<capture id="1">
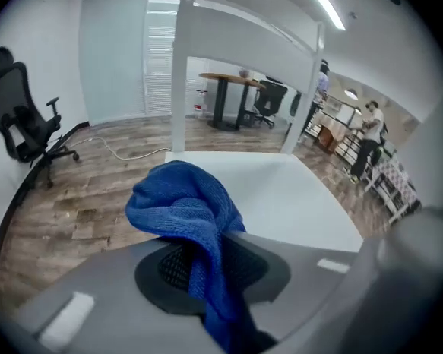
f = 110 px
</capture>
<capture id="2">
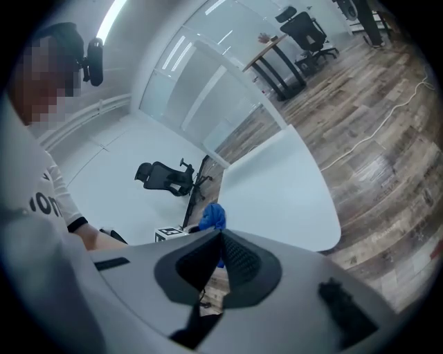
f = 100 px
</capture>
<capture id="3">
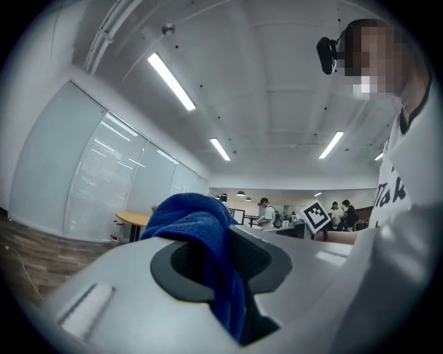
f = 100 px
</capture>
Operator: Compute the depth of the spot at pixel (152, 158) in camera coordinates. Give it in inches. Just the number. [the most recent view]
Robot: 91.0
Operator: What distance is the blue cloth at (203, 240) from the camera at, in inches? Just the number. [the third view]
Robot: 2.8
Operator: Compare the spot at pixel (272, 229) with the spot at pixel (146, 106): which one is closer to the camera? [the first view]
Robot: spot at pixel (272, 229)
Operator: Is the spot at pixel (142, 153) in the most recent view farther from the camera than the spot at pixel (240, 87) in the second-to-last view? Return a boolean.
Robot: true
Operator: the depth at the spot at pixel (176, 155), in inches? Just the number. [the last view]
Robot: 118.4
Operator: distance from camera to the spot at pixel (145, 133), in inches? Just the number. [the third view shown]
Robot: 81.7
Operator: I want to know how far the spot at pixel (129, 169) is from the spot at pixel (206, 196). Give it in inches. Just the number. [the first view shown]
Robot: 35.6
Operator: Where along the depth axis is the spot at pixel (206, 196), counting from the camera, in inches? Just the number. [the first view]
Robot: 4.2
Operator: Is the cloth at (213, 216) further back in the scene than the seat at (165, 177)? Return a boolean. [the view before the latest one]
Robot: false
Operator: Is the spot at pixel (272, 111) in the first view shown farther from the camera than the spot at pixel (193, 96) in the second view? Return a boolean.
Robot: true
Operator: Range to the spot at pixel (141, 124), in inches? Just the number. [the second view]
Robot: 81.7
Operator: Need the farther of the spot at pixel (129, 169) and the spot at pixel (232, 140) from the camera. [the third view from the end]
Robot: spot at pixel (232, 140)
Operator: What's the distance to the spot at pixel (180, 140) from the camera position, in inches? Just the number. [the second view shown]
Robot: 105.3
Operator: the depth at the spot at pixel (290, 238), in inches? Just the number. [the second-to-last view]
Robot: 6.9
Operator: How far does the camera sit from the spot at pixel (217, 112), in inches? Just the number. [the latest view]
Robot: 102.5
